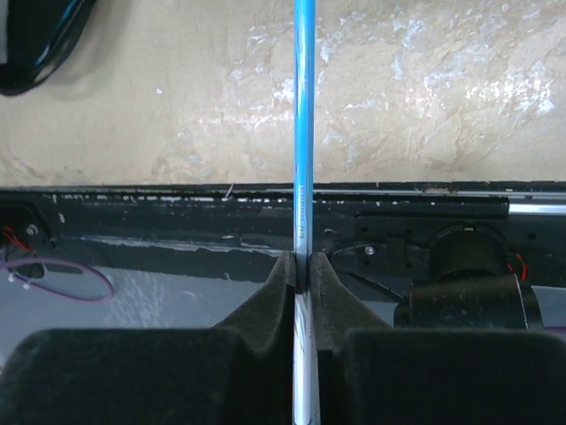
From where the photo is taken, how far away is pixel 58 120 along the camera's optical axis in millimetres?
419

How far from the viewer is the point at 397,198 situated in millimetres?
339

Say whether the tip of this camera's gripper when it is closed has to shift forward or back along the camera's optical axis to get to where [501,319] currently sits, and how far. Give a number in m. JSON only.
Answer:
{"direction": "forward", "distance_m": 0.061}

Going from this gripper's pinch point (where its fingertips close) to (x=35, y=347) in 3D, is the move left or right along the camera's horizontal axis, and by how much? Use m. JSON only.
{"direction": "left", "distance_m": 0.030}

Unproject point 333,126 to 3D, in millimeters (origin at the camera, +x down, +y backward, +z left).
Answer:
(-72, -322, -43)

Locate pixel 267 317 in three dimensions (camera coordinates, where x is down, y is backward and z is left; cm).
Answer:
(2.3, -8.3, 0.3)

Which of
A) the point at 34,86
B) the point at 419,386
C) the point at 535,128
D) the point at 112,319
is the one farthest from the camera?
the point at 112,319

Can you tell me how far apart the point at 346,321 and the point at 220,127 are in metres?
0.306

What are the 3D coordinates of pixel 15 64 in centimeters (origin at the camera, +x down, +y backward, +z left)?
(-12.7, -34.4, 22.9)

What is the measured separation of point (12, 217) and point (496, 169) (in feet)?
1.872

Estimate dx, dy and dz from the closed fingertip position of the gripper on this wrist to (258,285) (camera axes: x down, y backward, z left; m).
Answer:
(0.068, -0.305, 0.036)

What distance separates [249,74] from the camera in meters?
0.322

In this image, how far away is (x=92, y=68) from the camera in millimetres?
368

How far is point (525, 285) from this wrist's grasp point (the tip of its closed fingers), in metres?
0.171

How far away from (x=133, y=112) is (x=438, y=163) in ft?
0.943

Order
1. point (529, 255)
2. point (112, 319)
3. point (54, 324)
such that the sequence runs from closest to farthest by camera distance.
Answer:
point (529, 255) → point (112, 319) → point (54, 324)

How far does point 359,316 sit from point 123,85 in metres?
0.358

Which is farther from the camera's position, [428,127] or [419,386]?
[428,127]

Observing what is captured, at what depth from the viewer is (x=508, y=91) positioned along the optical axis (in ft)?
0.866

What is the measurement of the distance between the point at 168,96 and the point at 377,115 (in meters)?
0.189

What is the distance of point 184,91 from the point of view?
0.350m

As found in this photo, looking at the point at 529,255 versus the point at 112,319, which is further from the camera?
the point at 112,319

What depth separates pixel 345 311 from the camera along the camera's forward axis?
8.6cm

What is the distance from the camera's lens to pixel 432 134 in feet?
0.981

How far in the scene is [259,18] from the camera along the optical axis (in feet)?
0.964

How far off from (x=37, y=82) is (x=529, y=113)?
0.412 metres
